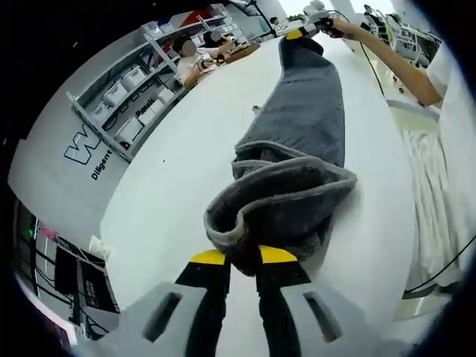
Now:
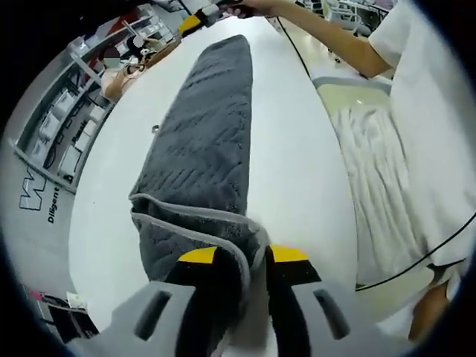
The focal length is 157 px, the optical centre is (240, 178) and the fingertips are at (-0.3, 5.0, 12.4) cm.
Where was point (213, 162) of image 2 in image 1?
[318, 136]
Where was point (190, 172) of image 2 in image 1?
[297, 139]
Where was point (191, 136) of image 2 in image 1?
[296, 116]
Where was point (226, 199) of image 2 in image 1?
[330, 160]
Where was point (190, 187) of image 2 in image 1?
[298, 149]
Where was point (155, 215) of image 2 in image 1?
[271, 160]
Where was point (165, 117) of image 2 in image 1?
[268, 100]
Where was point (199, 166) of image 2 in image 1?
[306, 137]
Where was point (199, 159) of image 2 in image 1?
[305, 132]
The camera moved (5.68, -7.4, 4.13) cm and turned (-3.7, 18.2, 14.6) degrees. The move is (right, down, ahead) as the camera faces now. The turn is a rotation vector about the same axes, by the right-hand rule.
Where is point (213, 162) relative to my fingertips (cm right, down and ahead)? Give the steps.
Same point in image 1: (318, 136)
Lens distortion: too large to triangulate
Depth ~ 17.5 cm
Right of the camera = (x - centre x) * depth / focal length = (213 - 240) * 17.5 / 157 = -3.0 cm
Down from the camera = (y - centre y) * depth / focal length = (162 - 178) * 17.5 / 157 = -1.8 cm
Offset = (right, down, depth) - fingertips = (-3.0, -1.8, 17.5) - (-0.3, 5.0, 12.4) = (-2.7, -6.8, 5.1) cm
Between the fingers? no
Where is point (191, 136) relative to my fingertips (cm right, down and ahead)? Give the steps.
Same point in image 1: (296, 116)
Lens distortion: too large to triangulate
Depth ~ 20.9 cm
Right of the camera ~ -7.0 cm
Down from the camera ~ -5.9 cm
Offset = (right, down, depth) - fingertips = (-7.0, -5.9, 20.9) - (-0.3, 5.0, 12.4) = (-6.7, -10.9, 8.5) cm
Between the fingers? no
